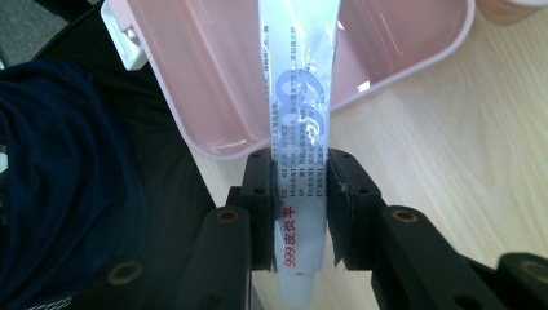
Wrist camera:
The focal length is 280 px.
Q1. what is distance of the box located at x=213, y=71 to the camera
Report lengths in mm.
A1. Roughly 272mm.

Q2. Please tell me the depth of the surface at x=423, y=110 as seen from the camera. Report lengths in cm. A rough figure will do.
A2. Estimated at 25cm.

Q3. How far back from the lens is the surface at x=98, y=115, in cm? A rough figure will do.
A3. Depth: 34cm.

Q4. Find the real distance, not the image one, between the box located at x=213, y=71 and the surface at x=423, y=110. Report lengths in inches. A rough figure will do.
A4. roughly 8in

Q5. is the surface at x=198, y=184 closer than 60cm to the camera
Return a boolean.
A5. true

